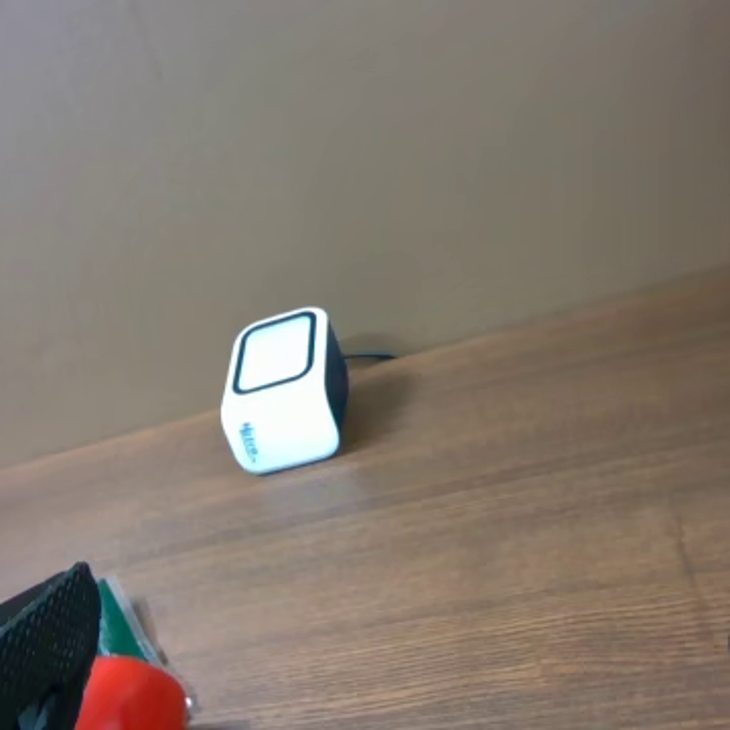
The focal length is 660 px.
1. Looking at the gripper, is the boxy white scanner at pixel (288, 378) off to its left or its right?
Should be left.
2. Along the line the hand is pointing, how far ahead of the fingertips does the boxy white scanner at pixel (288, 378) lie?
15.4 inches ahead.
